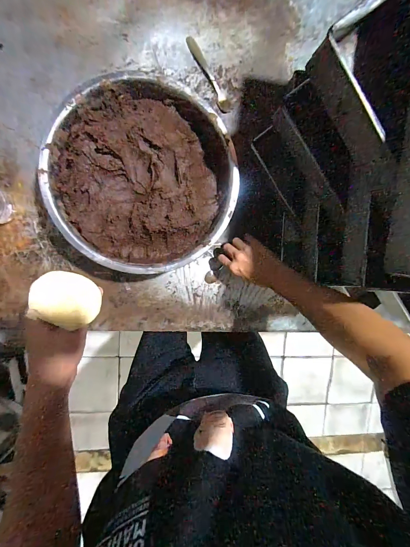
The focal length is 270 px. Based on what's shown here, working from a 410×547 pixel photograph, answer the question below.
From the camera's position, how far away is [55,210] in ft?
1.62

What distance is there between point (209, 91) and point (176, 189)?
29.1cm

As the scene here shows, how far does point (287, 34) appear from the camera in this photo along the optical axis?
0.65m

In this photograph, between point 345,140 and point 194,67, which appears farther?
point 194,67

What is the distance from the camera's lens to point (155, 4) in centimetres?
61.0

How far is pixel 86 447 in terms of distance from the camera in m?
1.38

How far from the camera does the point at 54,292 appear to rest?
32.0 centimetres

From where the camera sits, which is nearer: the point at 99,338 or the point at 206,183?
the point at 206,183

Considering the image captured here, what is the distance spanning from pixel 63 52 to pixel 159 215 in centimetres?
43.7

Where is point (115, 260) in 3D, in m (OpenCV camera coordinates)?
(-0.167, -0.024, 0.511)

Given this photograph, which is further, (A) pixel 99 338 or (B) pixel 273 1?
(A) pixel 99 338

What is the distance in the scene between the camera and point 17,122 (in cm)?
59.3

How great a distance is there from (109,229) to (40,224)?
0.680 feet

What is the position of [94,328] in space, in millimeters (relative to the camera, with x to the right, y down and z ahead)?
(-266, 132, 656)

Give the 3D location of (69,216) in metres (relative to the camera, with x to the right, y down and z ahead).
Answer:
(-0.253, -0.106, 0.508)

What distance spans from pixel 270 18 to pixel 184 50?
0.22 meters

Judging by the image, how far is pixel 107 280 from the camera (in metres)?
0.64

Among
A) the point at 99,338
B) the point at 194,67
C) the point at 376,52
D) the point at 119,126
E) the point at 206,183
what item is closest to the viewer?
the point at 376,52

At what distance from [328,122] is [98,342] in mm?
1421

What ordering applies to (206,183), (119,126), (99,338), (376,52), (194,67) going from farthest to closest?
1. (99,338)
2. (194,67)
3. (206,183)
4. (119,126)
5. (376,52)

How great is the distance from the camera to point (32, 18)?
1.871 feet

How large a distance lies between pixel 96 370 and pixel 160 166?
4.169 feet

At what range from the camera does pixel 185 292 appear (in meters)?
0.66
